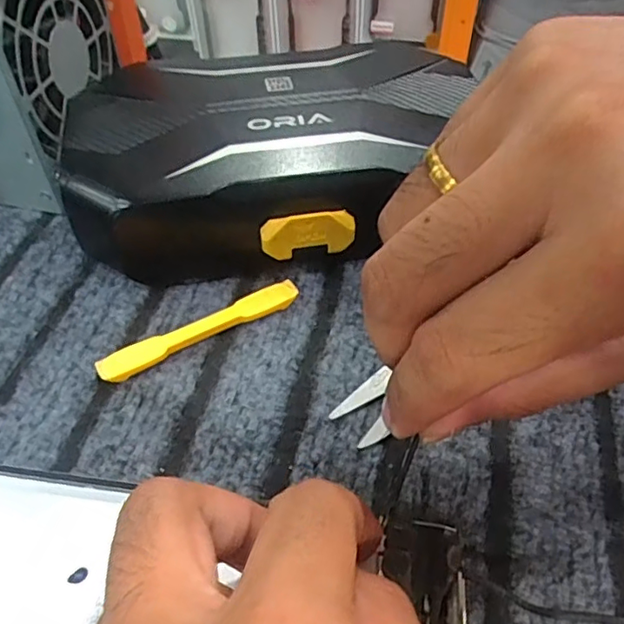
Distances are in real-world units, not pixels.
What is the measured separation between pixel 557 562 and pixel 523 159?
124 mm

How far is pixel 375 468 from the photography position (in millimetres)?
191

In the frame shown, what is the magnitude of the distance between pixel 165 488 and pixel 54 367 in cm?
11.0

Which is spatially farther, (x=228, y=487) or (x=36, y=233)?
(x=36, y=233)

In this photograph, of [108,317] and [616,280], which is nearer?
[616,280]

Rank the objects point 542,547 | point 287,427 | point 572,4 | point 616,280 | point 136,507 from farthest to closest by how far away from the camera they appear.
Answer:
point 572,4 > point 287,427 > point 542,547 > point 136,507 > point 616,280

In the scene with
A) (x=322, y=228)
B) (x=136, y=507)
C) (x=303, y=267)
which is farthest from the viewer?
(x=303, y=267)

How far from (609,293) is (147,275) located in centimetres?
18.3

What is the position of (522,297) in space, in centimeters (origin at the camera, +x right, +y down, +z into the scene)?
(4.1, -0.3, 11.3)

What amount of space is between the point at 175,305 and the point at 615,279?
0.174 m

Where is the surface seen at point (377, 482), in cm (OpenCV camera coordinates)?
(2.1, 5.5, 18.8)

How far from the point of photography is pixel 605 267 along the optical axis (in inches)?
4.06

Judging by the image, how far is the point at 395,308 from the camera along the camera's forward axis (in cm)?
13.3

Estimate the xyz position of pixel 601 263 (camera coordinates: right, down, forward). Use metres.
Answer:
(0.052, -0.009, 0.103)

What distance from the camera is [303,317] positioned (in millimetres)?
233

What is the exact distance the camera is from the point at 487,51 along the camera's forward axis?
68.8 centimetres

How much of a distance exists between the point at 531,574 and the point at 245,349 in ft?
0.400

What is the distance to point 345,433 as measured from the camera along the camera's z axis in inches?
7.88

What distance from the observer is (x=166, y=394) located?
21.0 centimetres

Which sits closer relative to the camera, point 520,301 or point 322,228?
point 520,301

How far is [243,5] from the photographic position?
2.372 feet

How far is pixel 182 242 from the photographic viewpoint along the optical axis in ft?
0.794

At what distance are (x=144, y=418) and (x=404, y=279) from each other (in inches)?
4.65
